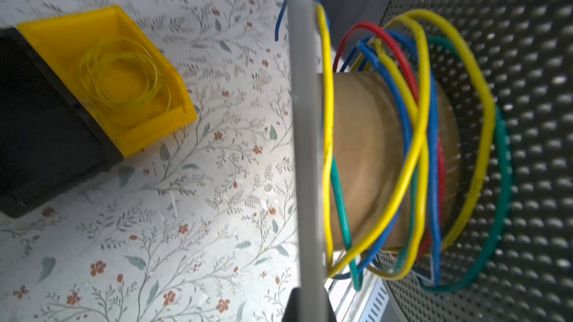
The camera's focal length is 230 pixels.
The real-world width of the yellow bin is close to 0.13 m.
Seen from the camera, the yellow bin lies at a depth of 0.31 m.
